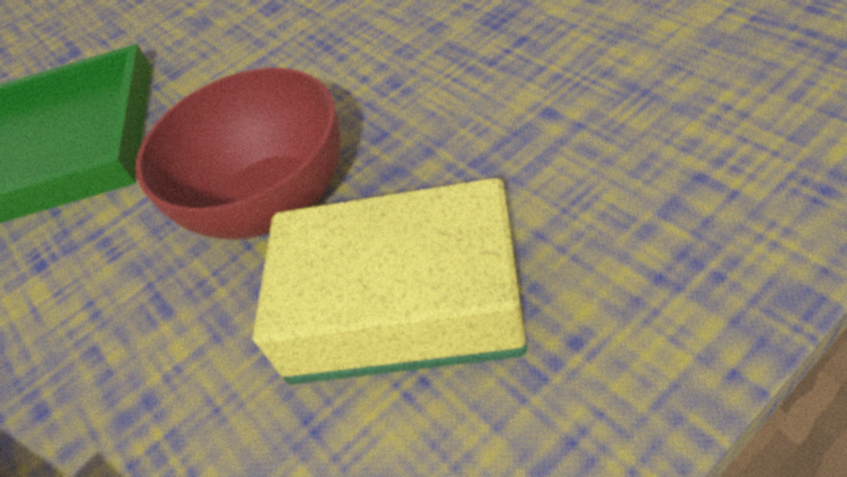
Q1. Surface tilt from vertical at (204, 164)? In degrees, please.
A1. 40 degrees.

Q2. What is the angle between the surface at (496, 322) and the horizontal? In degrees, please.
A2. 90 degrees.

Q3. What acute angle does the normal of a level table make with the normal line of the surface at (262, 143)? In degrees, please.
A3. 42 degrees.

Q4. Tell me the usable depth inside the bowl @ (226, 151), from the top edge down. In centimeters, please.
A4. 4 centimeters.

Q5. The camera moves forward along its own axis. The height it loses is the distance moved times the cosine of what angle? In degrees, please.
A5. 41 degrees.

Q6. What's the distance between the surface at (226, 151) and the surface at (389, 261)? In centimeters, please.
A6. 14 centimeters.

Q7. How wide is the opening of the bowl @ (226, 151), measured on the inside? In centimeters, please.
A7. 9 centimeters.

